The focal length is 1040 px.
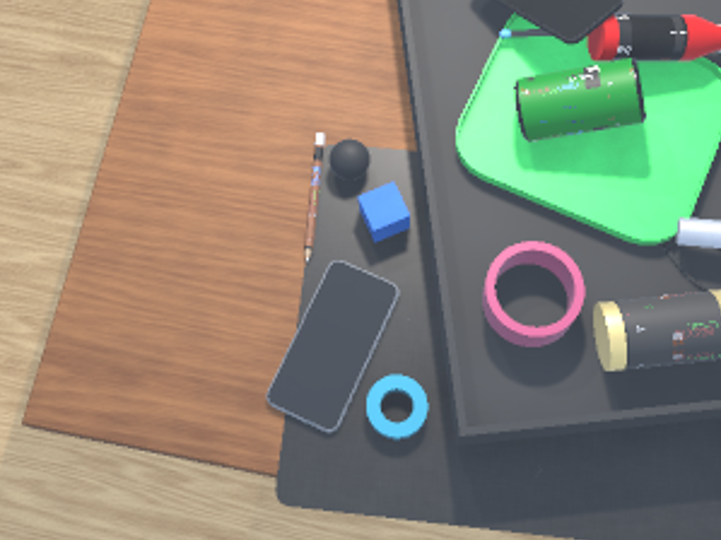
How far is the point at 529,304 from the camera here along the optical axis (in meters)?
1.039

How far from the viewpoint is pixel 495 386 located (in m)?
1.018

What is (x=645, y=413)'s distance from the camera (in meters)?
0.934

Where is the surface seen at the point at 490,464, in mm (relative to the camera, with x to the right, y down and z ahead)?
(123, 182, 1002)

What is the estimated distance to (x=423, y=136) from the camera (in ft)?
3.334

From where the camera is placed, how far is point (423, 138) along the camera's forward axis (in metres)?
1.015

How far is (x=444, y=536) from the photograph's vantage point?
6.254 feet

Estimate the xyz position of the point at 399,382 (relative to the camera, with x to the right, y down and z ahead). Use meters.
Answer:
(0.037, 0.107, 1.007)

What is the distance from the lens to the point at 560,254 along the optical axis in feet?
3.288

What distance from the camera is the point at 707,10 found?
1.120 m

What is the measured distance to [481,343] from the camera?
1.031 m

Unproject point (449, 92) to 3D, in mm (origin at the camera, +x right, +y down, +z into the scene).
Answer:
(97, -191, 1106)
